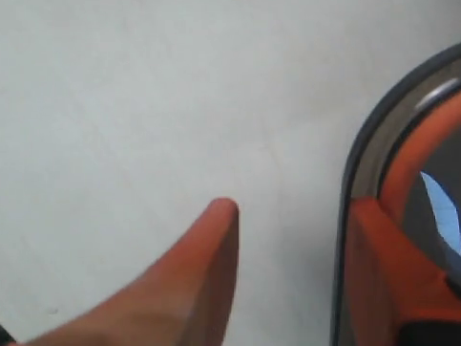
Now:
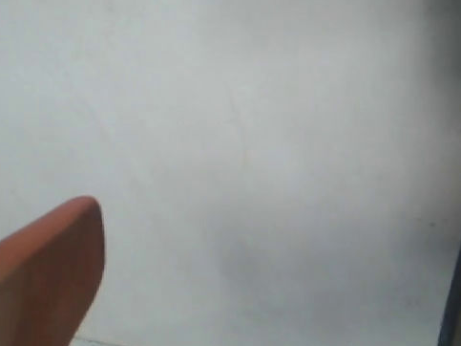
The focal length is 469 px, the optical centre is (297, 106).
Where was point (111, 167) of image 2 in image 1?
[140, 211]
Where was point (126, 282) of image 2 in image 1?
hidden
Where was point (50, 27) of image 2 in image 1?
[70, 54]
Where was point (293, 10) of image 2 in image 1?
[340, 14]
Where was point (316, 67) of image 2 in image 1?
[369, 79]
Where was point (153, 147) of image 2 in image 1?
[186, 185]
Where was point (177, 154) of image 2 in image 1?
[213, 191]
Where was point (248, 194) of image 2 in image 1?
[295, 234]
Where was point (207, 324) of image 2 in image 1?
out of view
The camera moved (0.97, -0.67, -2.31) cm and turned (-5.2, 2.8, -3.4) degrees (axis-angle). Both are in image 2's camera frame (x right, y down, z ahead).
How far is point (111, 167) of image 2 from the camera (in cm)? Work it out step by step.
Same point in image 1: (140, 211)
Lens distortion: small
Corrected for the turn = (140, 211) rotated by (5.2, -2.8, 3.4) degrees = (112, 158)
Shift in y = 158 - 167 = -9 px, too small to triangulate
Estimated depth ≈ 20.3 cm
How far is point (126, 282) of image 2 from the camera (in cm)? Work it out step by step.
Same point in image 1: hidden, so can't triangulate
Estimated depth ≈ 24.1 cm
